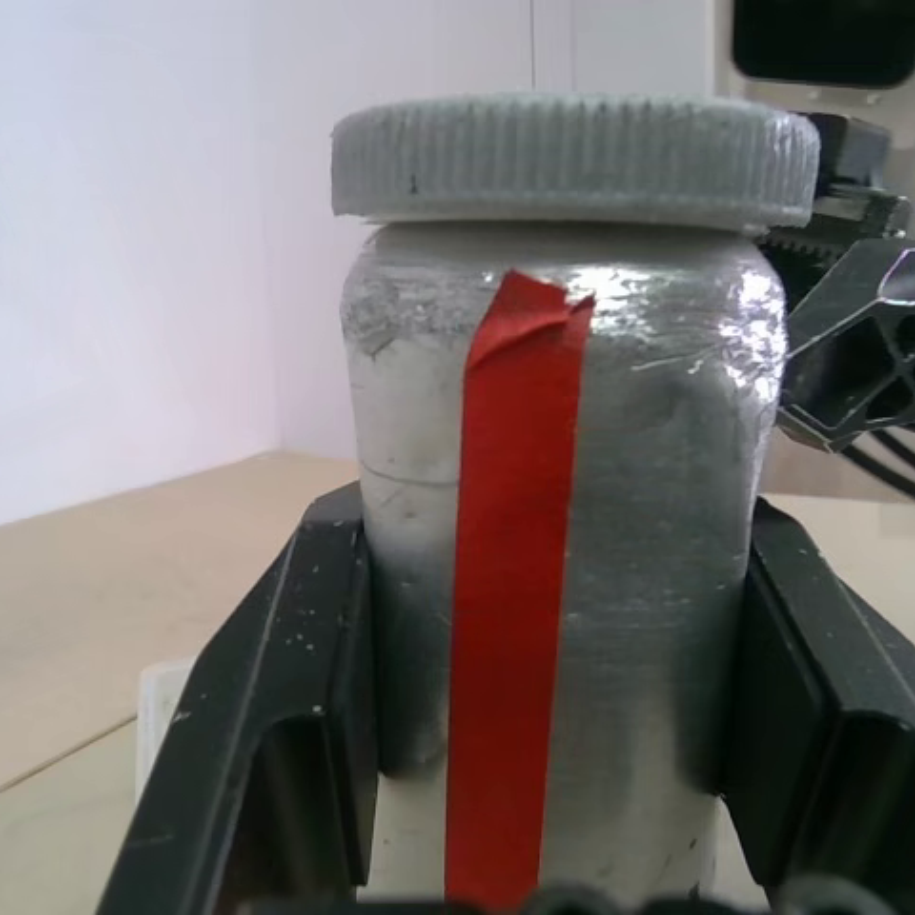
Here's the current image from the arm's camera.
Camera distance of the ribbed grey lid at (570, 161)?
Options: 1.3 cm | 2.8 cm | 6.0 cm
6.0 cm
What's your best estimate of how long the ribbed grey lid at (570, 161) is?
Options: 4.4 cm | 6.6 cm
4.4 cm
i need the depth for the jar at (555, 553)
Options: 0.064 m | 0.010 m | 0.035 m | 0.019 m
0.064 m
